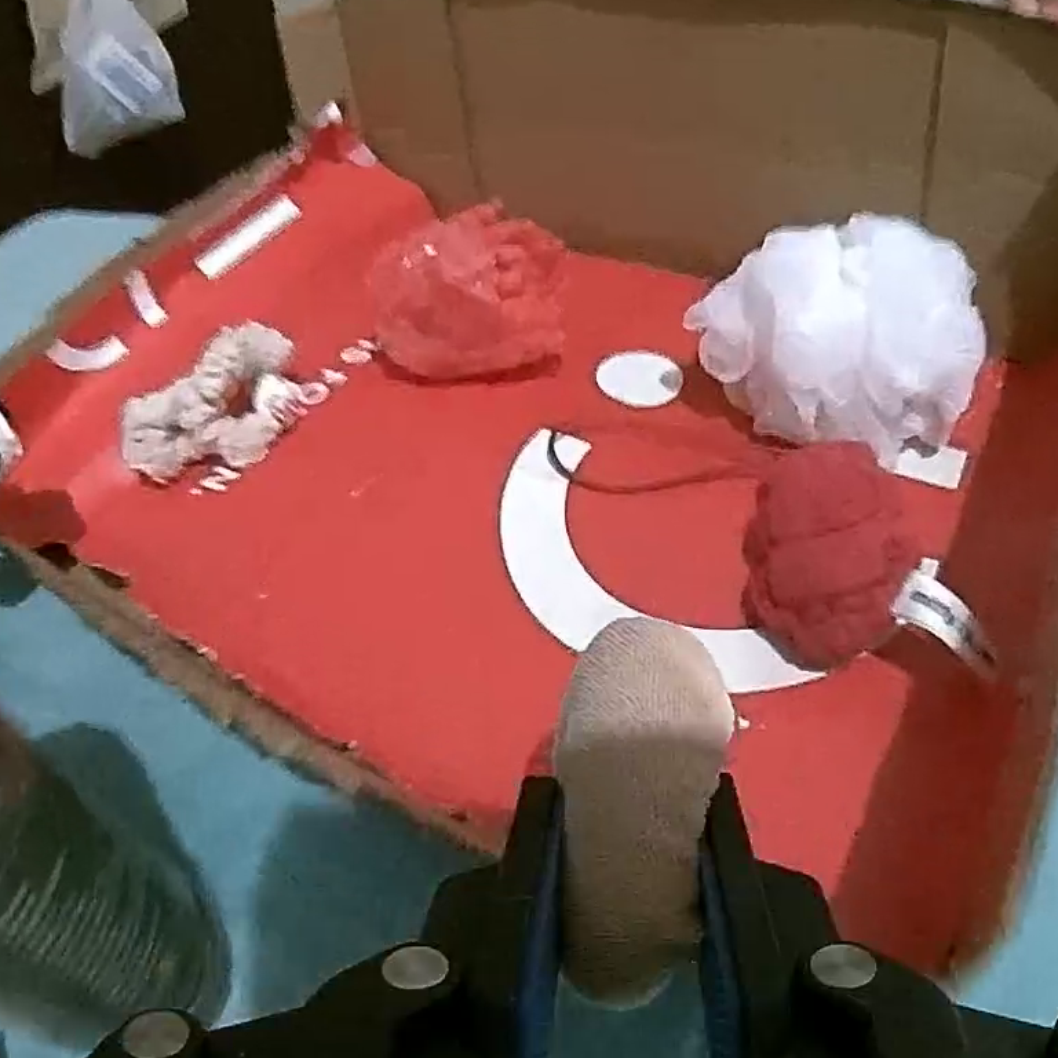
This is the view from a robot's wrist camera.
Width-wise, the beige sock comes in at 1.8 centimeters.
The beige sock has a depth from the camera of 10.6 centimeters.
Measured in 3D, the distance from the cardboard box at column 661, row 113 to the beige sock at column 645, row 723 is 28.1 centimeters.
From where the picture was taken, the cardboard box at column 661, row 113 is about 29.9 centimeters away.
